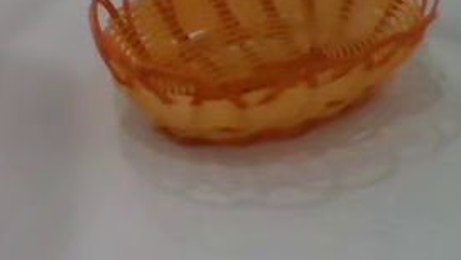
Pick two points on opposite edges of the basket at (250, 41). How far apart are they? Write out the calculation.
Real span ≈ 14.8 cm
Edge pixels: (107, 63), (434, 14)
Span in pixels = √((434 - 107)² + (63 - 14)²) = 331 px
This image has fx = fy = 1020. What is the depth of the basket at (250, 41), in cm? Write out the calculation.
Distance from the camera = focal length · real span / span in pixels = 1020 · 14.8 / 331 = 45.6 cm
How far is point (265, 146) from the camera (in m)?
0.437
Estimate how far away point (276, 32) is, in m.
0.510
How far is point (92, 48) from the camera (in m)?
0.511
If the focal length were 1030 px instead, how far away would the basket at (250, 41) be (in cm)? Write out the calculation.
Distance from the camera = focal length · real span / span in pixels = 1030 · 14.8 / 331 = 46.1 cm
